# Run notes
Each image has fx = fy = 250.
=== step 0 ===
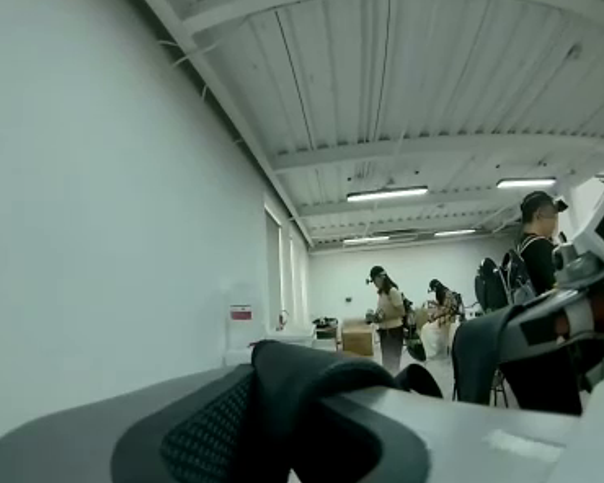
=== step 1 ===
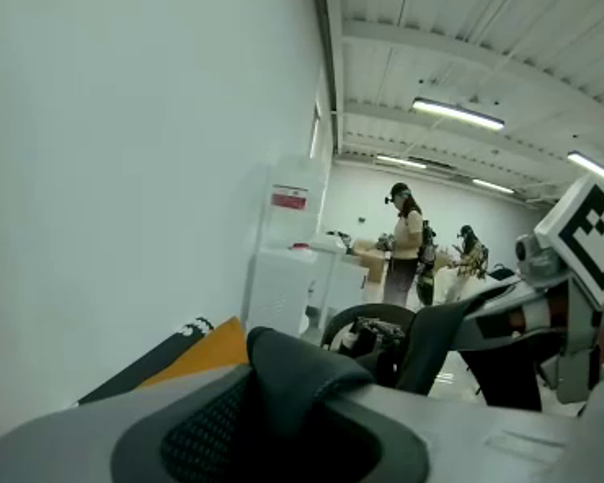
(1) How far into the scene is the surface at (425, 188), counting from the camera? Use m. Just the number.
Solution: 5.56
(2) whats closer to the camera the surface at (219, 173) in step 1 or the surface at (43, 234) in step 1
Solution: surface at (43, 234) in step 1
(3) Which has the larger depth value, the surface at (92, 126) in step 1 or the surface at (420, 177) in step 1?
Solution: surface at (420, 177) in step 1
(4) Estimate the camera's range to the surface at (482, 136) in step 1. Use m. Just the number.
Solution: 3.57
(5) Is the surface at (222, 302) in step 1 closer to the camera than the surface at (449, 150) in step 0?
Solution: yes
